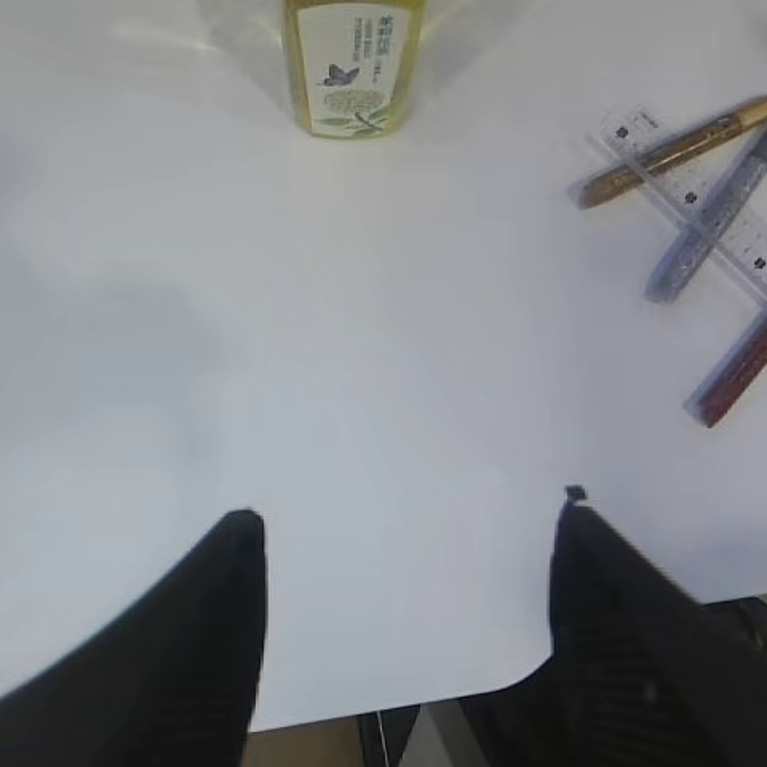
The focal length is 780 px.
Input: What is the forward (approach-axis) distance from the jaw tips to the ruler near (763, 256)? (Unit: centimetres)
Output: around 32.4 centimetres
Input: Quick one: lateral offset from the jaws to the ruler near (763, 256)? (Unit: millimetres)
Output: right 196 millimetres
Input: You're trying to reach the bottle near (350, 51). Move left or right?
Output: left
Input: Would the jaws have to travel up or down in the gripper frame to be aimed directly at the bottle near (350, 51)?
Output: up
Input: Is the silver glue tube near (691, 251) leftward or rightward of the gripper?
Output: right
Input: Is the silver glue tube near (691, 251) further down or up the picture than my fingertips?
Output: up
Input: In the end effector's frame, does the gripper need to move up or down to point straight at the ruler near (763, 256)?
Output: down
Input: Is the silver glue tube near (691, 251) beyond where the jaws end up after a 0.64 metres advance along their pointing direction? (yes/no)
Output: no
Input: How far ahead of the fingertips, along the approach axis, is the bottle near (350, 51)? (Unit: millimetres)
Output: around 251 millimetres
